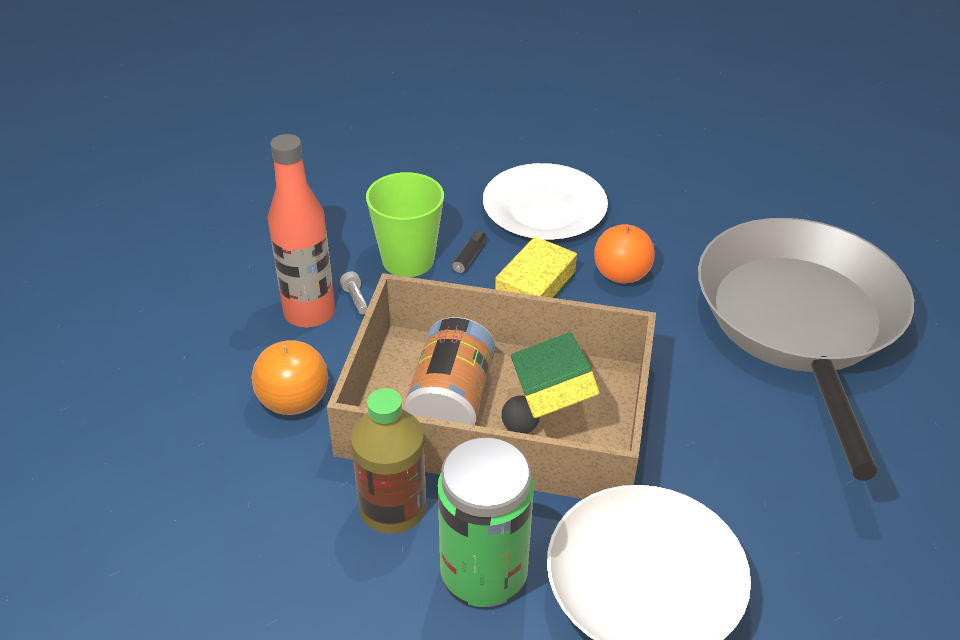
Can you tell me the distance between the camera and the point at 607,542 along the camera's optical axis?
98.1 centimetres

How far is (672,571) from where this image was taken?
0.962 m

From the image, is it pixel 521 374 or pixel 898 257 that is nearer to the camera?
pixel 521 374

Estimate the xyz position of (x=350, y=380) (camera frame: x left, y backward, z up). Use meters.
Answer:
(0.130, -1.054, -0.061)

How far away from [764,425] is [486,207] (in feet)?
1.480

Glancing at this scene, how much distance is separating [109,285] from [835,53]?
1146 millimetres

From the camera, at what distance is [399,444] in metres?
0.921

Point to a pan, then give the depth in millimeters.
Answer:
(808, 306), 1222 millimeters

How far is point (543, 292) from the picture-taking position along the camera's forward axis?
1191 mm

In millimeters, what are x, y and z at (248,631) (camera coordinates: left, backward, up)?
(203, -919, -273)

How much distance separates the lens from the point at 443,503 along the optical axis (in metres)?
0.861

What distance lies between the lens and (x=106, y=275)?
4.122 feet

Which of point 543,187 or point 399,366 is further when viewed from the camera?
point 543,187

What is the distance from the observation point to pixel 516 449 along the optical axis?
87.7cm

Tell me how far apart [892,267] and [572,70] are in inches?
23.98

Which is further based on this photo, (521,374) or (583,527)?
(521,374)

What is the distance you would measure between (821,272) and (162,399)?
2.555ft

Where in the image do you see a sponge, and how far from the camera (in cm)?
[554,375], 101.4 cm

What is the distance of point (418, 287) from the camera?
3.753 ft
